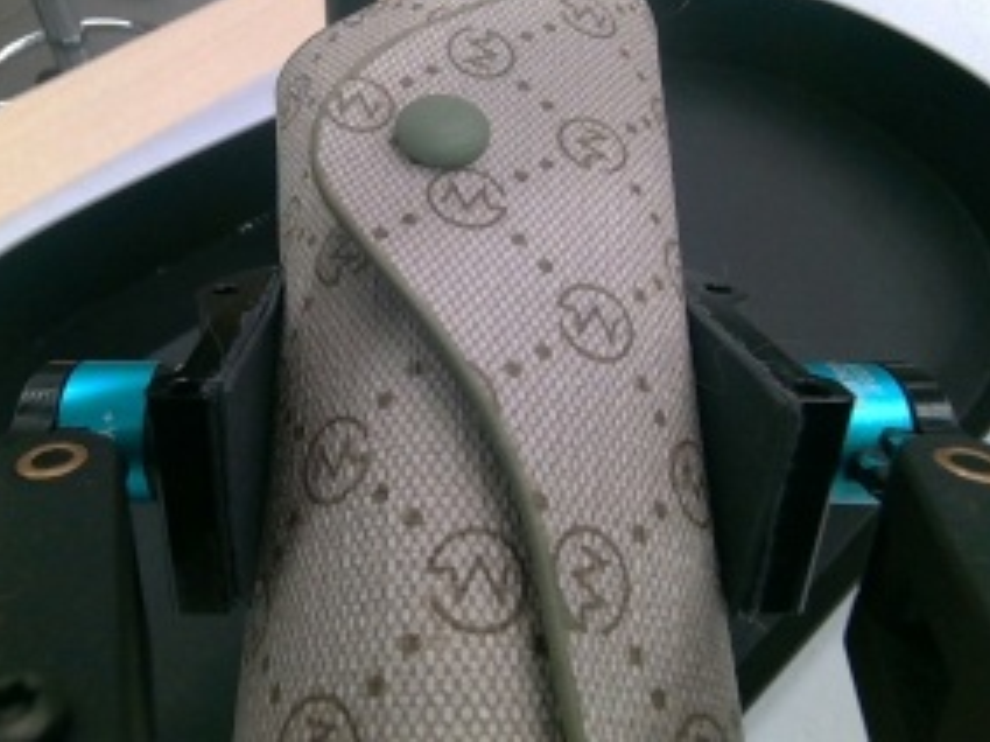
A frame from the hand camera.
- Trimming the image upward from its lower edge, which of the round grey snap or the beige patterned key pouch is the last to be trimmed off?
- The round grey snap.
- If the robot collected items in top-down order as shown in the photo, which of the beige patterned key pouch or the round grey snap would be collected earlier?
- The round grey snap.
